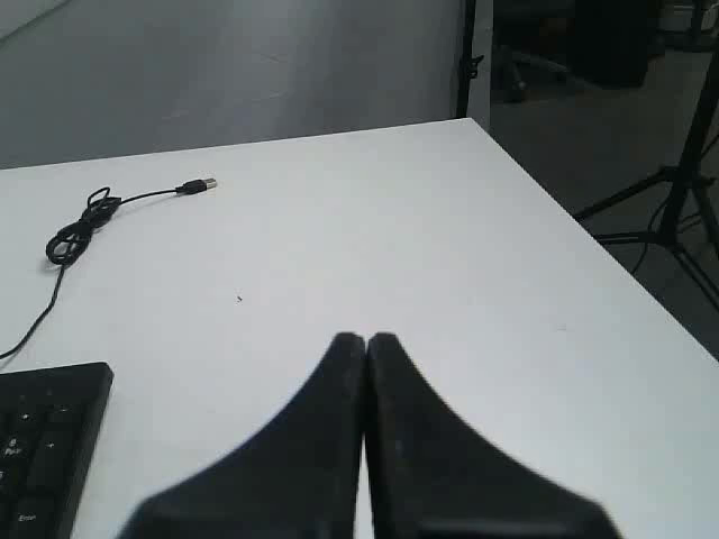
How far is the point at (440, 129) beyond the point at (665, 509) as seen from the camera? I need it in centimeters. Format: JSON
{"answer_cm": 41.4}
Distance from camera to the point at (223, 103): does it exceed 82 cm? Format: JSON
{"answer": true}
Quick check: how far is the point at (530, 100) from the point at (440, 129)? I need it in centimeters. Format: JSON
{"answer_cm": 258.2}
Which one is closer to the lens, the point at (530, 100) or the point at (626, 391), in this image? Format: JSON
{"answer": "point at (626, 391)"}
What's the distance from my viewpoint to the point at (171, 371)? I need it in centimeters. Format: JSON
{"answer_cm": 35.5}
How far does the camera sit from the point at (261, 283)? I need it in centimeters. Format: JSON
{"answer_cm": 42.9}
